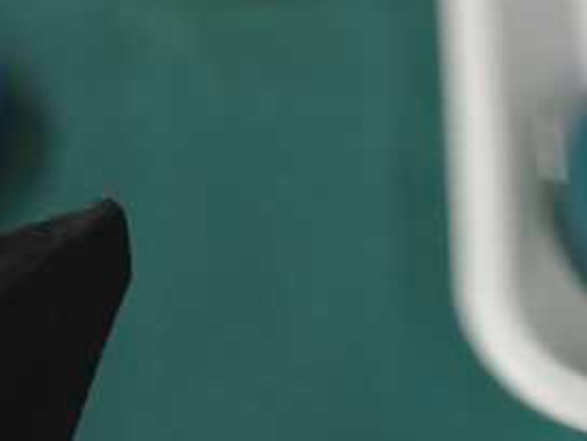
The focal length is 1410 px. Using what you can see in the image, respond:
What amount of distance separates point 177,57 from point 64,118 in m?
0.034

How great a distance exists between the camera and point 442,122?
36.1 cm

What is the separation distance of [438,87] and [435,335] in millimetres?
73

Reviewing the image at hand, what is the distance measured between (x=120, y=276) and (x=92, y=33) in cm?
22.7

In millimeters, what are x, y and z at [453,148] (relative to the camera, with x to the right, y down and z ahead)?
(41, -18, 357)

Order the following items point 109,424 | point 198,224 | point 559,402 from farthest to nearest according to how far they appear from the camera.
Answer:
point 198,224 → point 109,424 → point 559,402

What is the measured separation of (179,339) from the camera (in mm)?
327

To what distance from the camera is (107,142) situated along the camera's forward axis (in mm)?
357

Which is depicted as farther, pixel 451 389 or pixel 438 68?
pixel 438 68

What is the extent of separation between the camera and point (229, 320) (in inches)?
12.99

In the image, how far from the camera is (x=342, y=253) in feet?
1.115

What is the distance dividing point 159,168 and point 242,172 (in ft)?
0.067

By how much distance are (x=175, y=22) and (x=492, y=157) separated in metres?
0.112

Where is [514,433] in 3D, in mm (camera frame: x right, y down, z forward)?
(49, 48, 315)

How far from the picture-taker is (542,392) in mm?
273

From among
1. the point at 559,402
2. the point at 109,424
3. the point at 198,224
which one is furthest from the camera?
the point at 198,224

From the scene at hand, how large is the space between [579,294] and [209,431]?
0.303ft

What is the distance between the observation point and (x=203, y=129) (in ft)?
1.179

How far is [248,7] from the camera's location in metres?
0.381

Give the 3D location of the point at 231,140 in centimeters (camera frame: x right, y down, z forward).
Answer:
(-1.6, -2.0, 35.7)

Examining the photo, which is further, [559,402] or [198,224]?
[198,224]

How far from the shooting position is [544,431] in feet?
1.036
